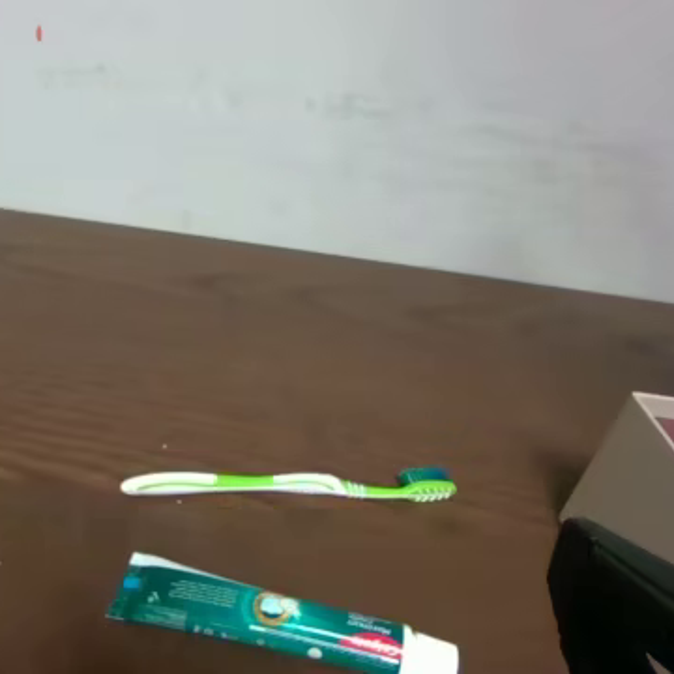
<question>wrist cam says up or down from the gripper's centerline for the teal toothpaste tube?
a) down
b) up</question>
<answer>a</answer>
<question>Compute the distance between the fingertips and the green toothbrush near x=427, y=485.
a) 56.2 cm
b) 113.6 cm
c) 229.6 cm
d) 27.8 cm</question>
<answer>d</answer>
<question>How much approach distance remains between the fingertips and the teal toothpaste tube?
a) 5.2 cm
b) 11.4 cm</question>
<answer>b</answer>
<question>What left-right shift would put the TCP in line with the teal toothpaste tube?
a) right by 3.1 cm
b) left by 3.1 cm</question>
<answer>b</answer>
